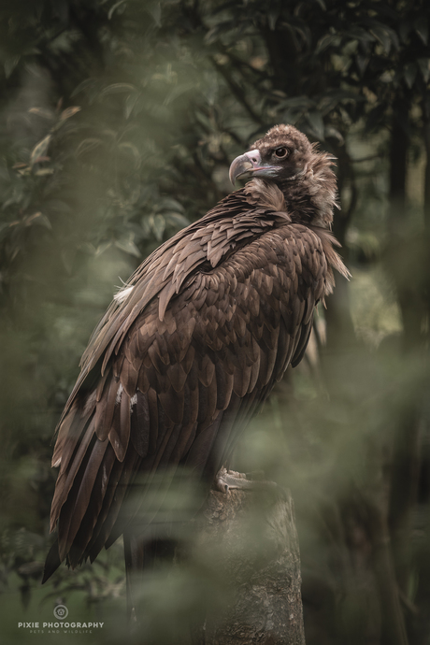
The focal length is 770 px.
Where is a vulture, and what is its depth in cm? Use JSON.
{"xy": [193, 350], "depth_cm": 138.1}
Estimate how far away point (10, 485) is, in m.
1.52
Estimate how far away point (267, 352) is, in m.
1.44
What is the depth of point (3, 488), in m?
1.51
